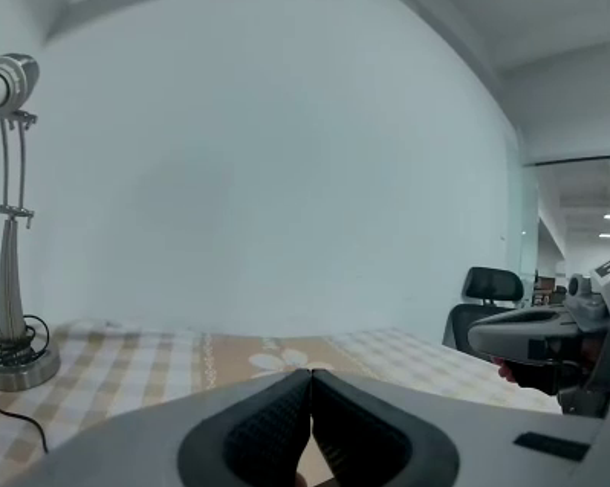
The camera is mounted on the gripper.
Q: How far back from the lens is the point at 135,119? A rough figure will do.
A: 0.43 metres, roughly.
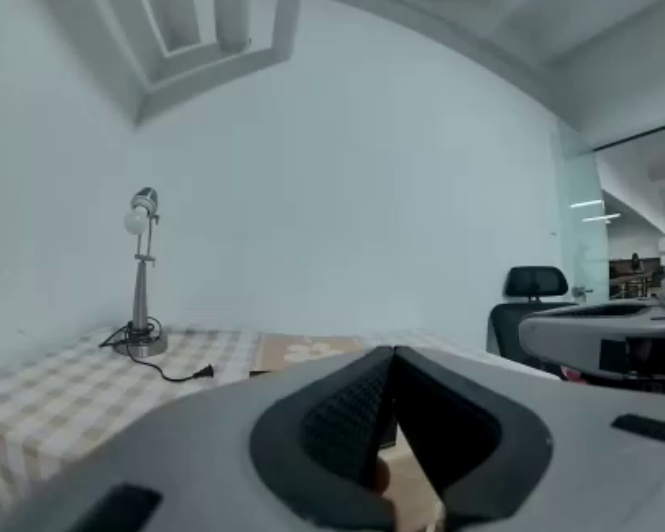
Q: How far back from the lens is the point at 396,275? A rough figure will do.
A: 1.00 metres, roughly.
